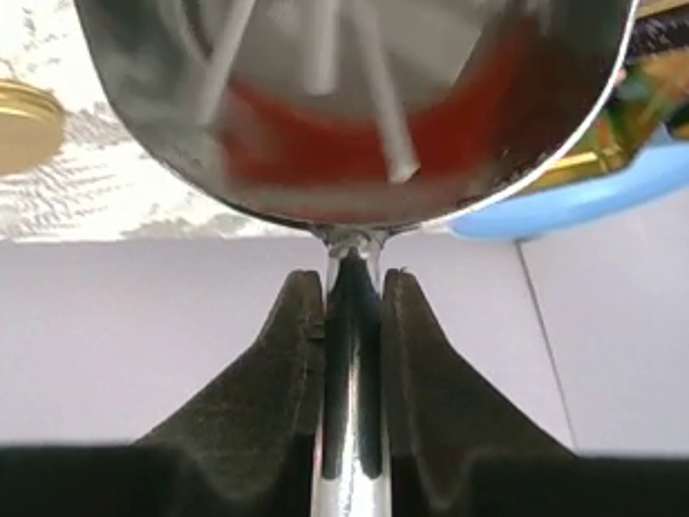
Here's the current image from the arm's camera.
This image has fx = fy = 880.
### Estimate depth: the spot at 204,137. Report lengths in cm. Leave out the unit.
10.6

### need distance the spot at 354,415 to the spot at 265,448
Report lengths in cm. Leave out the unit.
3.5

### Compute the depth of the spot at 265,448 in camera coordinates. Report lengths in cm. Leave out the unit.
7.5

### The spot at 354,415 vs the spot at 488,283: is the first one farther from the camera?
no

